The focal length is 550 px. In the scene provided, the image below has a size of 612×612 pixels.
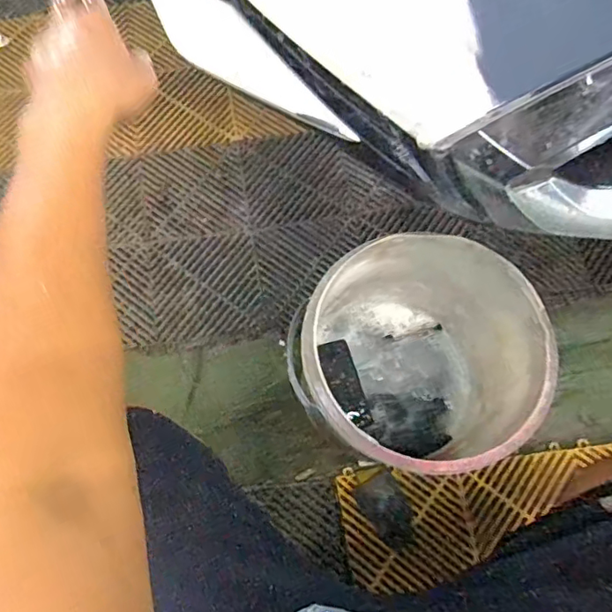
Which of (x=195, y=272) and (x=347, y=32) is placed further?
(x=195, y=272)

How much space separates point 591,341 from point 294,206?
0.59m

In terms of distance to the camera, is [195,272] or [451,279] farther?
[195,272]

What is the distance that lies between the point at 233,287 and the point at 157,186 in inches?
10.01

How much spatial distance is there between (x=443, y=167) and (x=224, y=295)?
522 mm

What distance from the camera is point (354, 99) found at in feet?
1.90

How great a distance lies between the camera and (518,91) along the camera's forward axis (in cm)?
47.1

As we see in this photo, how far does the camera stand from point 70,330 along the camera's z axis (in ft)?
0.85

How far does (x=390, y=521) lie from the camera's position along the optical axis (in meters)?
0.89

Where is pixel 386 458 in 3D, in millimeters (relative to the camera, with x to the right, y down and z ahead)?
(89, 177, 646)

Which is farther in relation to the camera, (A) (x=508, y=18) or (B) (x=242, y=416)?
(B) (x=242, y=416)

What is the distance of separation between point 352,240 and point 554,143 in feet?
1.87

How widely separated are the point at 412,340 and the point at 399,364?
0.05m

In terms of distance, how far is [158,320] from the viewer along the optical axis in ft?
3.15

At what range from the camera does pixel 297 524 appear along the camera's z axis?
2.861ft

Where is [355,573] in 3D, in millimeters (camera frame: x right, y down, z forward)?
(73, 417, 853)

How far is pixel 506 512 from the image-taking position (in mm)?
921

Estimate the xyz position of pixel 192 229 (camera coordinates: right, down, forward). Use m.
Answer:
(-0.219, -0.143, 1.024)

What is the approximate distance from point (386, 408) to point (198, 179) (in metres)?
0.56

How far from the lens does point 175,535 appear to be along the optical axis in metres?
0.55

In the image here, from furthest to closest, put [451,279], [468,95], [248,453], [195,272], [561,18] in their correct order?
[195,272] > [248,453] > [451,279] > [468,95] > [561,18]

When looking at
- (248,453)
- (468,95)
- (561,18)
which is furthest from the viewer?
(248,453)

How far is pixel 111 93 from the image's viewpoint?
1.190 feet
